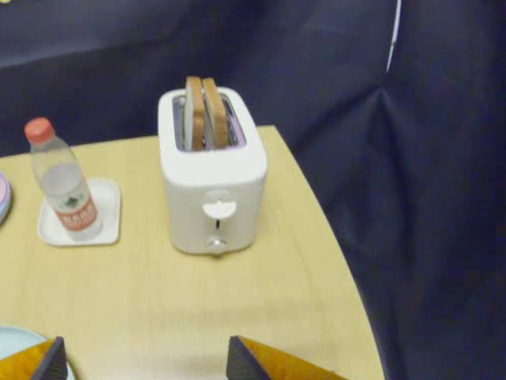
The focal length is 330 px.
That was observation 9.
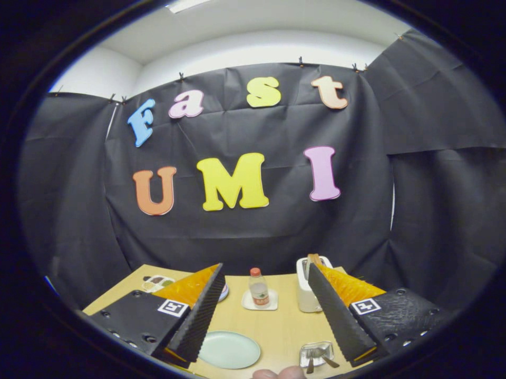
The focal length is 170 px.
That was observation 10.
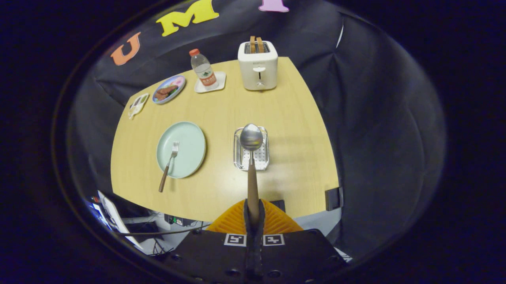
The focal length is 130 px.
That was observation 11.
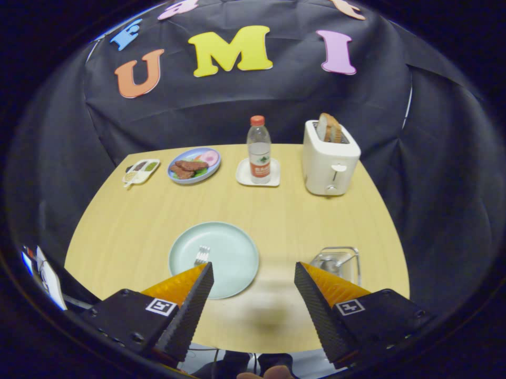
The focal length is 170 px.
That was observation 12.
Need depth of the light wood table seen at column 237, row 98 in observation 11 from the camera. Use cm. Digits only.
43.1
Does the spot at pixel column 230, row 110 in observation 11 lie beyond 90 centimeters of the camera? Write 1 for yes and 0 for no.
0
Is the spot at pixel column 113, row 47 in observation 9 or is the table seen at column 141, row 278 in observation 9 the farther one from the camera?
spot at pixel column 113, row 47 in observation 9
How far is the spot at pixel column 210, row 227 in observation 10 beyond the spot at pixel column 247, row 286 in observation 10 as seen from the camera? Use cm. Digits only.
21.5
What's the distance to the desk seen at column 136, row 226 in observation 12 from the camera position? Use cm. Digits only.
40.2
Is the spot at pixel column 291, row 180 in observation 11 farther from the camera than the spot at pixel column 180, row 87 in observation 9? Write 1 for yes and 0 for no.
0
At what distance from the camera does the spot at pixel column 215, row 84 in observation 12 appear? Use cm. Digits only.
57.8
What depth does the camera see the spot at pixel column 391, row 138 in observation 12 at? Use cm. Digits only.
61.0
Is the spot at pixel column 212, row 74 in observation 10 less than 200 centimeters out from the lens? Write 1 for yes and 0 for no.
1
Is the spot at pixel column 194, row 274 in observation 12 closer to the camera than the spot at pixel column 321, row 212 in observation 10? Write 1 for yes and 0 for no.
1
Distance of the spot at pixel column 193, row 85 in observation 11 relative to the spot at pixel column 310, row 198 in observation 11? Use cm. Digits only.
68.0
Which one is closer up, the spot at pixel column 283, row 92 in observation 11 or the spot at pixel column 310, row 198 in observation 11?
spot at pixel column 310, row 198 in observation 11
